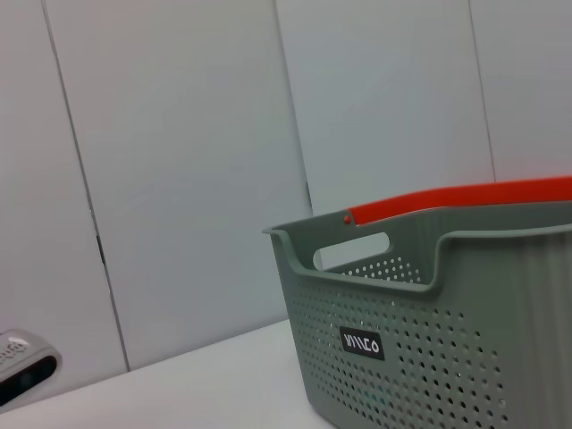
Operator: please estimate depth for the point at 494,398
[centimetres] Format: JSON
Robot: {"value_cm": 33.2}
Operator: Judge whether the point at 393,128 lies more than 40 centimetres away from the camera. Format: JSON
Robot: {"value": true}
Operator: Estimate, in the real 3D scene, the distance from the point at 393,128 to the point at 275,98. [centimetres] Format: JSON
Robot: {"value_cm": 27.3}
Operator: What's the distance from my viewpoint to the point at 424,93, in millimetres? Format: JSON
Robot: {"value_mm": 694}
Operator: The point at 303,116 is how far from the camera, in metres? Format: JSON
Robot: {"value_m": 0.939}
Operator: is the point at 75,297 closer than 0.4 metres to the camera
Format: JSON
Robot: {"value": false}
